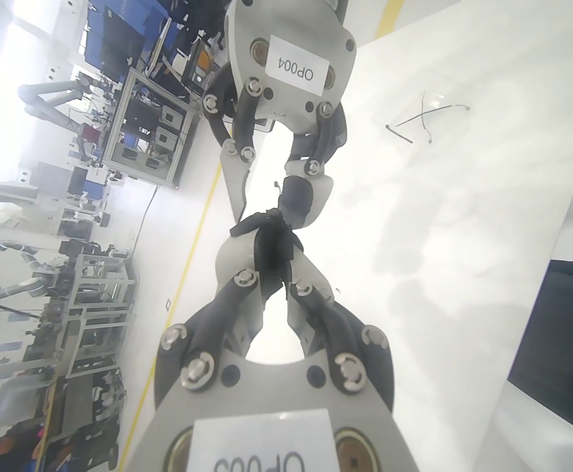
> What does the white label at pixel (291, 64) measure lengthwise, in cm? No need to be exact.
3 centimetres.
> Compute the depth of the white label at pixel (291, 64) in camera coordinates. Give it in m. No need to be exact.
0.11 metres.
